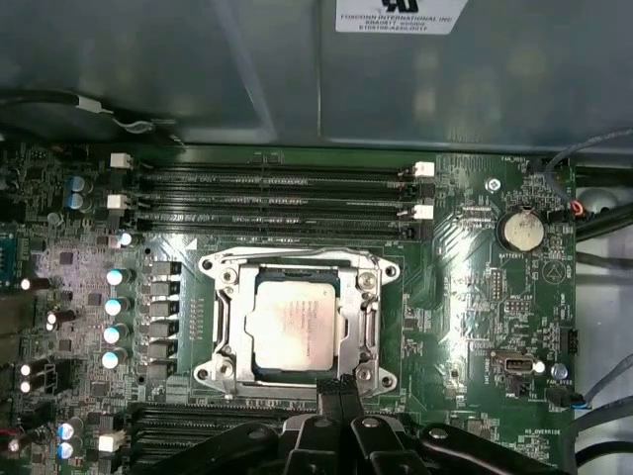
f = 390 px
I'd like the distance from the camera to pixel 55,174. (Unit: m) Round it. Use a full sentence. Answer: Along the camera's viewing axis, pixel 55,174 is 0.21 meters out.
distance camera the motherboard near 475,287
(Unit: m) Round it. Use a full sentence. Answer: Looking through the camera, the motherboard near 475,287 is about 0.20 meters away.
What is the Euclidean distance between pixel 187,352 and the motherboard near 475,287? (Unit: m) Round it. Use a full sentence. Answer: Going straight from pixel 187,352 to the motherboard near 475,287 covers 0.15 meters.
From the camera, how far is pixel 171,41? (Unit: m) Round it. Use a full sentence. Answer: In camera coordinates, pixel 171,41 has a depth of 0.11 meters.
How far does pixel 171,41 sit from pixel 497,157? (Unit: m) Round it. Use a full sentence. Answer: The estimated distance from pixel 171,41 to pixel 497,157 is 0.16 meters.
